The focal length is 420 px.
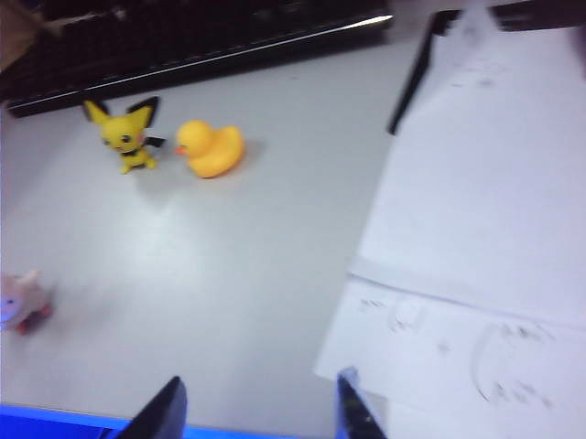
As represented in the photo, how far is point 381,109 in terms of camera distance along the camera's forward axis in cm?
36.1

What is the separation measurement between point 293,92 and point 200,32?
0.125 meters

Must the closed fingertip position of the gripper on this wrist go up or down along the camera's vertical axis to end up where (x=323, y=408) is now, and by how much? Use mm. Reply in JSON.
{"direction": "down", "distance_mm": 58}

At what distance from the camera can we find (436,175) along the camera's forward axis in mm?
298

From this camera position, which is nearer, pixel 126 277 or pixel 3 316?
pixel 3 316

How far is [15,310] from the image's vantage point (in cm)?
25.1

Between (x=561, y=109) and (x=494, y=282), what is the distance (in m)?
0.169

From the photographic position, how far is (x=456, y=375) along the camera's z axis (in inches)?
8.15

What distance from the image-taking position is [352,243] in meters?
0.273

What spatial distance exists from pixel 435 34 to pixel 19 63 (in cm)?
47.4

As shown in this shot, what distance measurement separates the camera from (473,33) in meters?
0.408

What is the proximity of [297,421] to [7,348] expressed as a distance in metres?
0.199

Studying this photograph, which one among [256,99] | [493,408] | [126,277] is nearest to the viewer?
[493,408]

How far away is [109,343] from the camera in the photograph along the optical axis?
0.259 m

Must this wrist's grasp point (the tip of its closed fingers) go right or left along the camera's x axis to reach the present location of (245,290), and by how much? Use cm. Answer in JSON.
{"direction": "left", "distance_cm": 2.4}

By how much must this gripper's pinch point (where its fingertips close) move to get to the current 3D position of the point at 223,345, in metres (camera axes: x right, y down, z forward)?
(-0.034, 0.037, 0.147)

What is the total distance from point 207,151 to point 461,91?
21.9 centimetres

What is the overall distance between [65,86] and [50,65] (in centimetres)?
3.7

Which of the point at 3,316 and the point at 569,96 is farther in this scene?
the point at 569,96

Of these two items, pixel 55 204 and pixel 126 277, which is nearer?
pixel 126 277

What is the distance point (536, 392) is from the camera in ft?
0.639

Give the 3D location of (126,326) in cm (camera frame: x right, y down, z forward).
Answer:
(-10.8, 6.8, 26.5)

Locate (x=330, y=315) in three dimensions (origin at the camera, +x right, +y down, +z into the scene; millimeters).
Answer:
(19, 56, 242)

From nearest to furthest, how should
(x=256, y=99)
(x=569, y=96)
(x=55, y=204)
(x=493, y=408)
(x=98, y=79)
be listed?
1. (x=493, y=408)
2. (x=569, y=96)
3. (x=55, y=204)
4. (x=256, y=99)
5. (x=98, y=79)

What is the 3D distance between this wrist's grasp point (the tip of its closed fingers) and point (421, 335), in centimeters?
15.0

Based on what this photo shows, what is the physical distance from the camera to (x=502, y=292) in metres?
0.231

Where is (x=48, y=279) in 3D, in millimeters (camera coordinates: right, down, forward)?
(-182, 45, 305)
